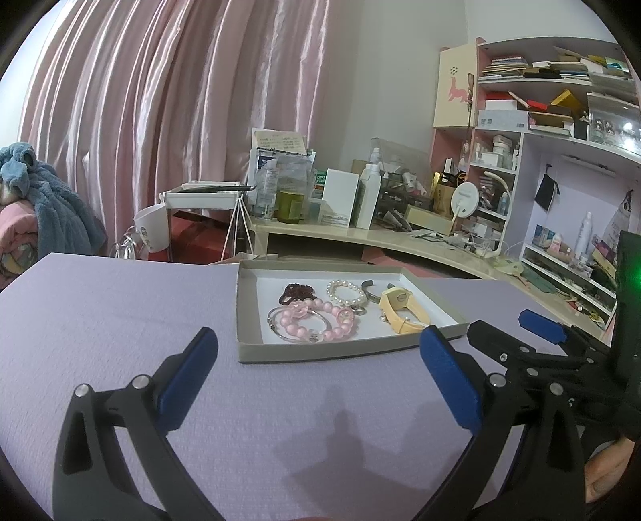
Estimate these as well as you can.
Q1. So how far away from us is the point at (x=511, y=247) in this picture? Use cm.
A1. 80.2 cm.

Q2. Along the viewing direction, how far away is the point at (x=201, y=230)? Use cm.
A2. 70.6 cm.

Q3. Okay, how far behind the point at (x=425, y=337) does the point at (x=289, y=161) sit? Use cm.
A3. 63.0 cm.

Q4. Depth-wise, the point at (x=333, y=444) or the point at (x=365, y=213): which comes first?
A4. The point at (x=333, y=444).

